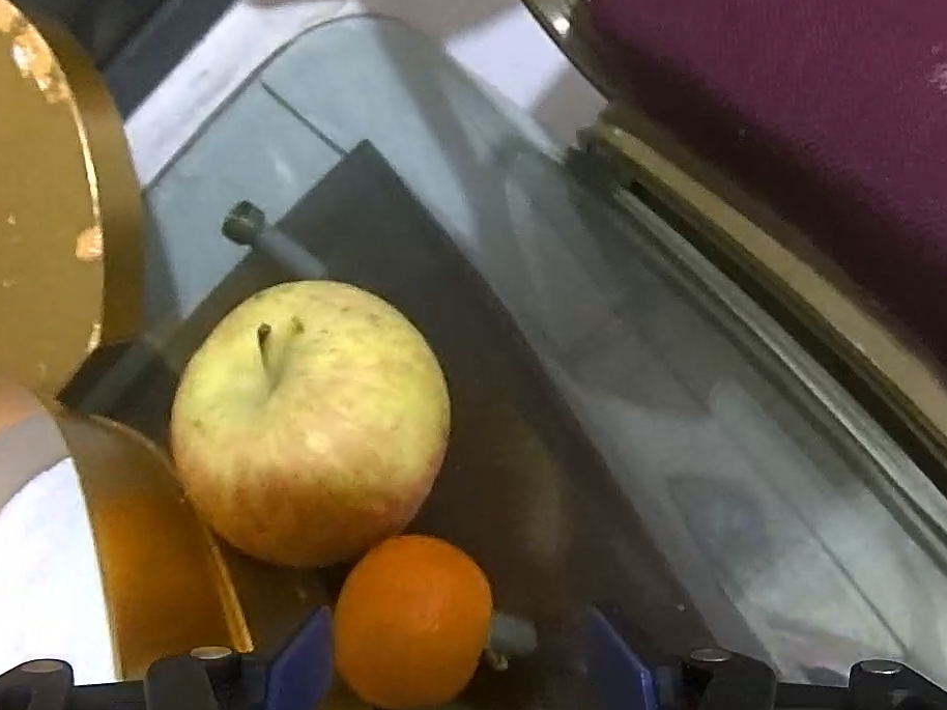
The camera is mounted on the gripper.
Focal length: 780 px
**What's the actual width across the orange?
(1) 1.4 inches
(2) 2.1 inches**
(1)

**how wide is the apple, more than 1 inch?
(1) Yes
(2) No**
(1)

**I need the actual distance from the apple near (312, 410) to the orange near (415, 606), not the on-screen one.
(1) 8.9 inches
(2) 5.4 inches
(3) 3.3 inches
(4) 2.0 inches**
(4)

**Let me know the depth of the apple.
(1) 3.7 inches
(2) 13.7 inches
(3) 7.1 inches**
(3)

